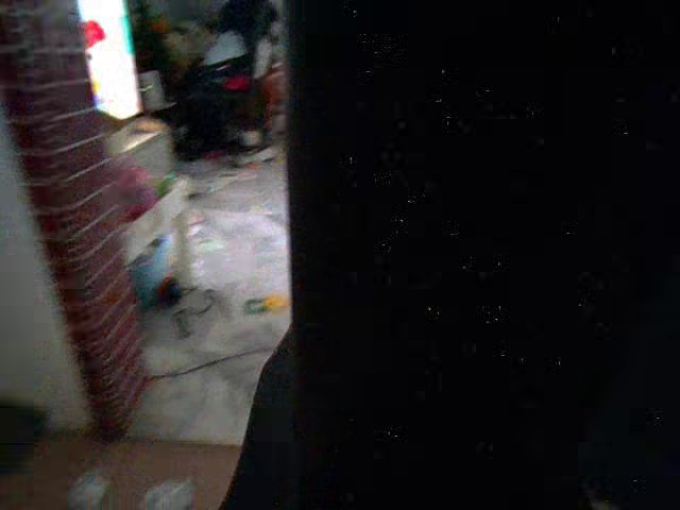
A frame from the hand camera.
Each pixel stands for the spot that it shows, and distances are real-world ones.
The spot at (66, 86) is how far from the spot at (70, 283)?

34.9 cm

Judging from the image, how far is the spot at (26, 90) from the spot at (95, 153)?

17.8 cm

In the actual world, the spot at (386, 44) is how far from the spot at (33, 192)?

86.2 cm

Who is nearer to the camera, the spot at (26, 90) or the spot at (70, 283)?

the spot at (26, 90)

